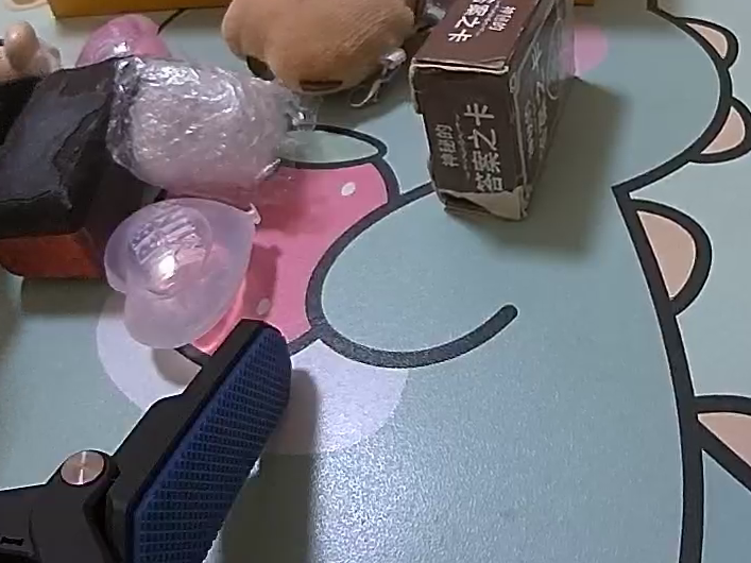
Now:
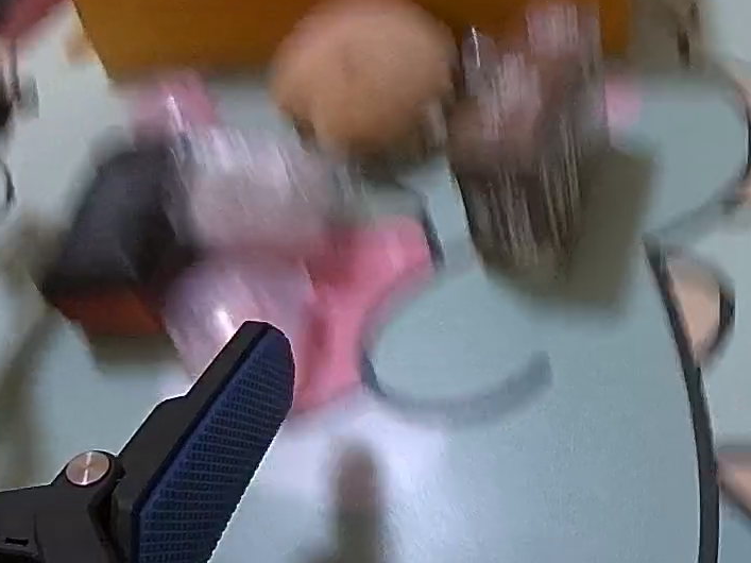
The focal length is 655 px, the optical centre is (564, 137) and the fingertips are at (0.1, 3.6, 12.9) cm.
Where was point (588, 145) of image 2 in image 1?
[556, 86]
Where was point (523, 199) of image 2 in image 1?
[491, 141]
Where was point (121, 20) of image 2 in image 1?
out of view
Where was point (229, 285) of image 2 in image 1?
[175, 226]
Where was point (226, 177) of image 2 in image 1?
[175, 115]
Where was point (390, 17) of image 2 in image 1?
out of view
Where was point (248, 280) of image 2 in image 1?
[194, 222]
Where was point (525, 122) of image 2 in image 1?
[495, 59]
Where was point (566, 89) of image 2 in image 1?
[539, 26]
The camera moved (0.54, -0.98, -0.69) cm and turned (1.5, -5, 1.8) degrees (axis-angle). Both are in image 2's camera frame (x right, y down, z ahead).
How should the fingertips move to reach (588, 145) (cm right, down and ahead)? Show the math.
Same point in image 1: (556, 86)
Lens distortion: small
With the camera's turn undone = (556, 86) rotated by (-1.5, 5, -1.8) degrees = (612, 102)
Disparity in y = 102 - 145 = -43 px
Pixels from centre = 102 - 137 = -35 px
Depth = (focal length * move down - pixels from centre * move ahead) / disparity = (655 * (-0.98) - (-35) * (-0.69)) / (-43) = (-641.9 - 24.15) / (-43) = -666.05 / (-43) = 15.5 cm
Right of the camera = (x - centre x) * depth / focal length = (588 - 564) * 15.5 / 655 = 0.6 cm
Down from the camera = (y - centre y) * depth / focal length = (145 - 137) * 15.5 / 655 = 0.2 cm
From the fingertips = (right, down, depth) - fingertips = (0.6, 0.2, 15.5) - (0.1, 3.6, 12.9) = (0.5, -3.4, 2.6) cm
Would closing now pinch that exact spot? no
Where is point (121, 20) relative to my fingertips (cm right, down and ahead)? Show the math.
Same point in image 1: out of view, so can't triangulate
Depth by eye ~ 22.0 cm
Right of the camera ~ -18.1 cm
Down from the camera ~ -4.8 cm
From the fingertips = (right, down, depth) - fingertips = (-18.1, -4.8, 22.0) - (0.1, 3.6, 12.9) = (-18.2, -8.4, 9.1) cm
Would closing now pinch that exact spot? no
